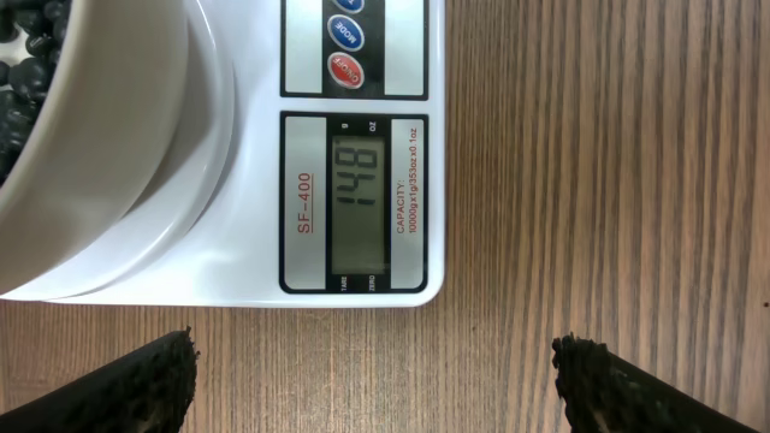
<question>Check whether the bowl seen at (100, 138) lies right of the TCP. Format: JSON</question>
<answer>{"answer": false}</answer>
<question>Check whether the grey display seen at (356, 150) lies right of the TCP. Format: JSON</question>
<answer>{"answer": false}</answer>
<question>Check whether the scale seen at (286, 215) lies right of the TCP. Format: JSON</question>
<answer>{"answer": false}</answer>
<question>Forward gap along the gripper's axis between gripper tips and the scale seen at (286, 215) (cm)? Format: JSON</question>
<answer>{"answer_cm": 6.0}</answer>
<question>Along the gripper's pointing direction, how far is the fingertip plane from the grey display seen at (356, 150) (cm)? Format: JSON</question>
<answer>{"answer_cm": 7.3}</answer>
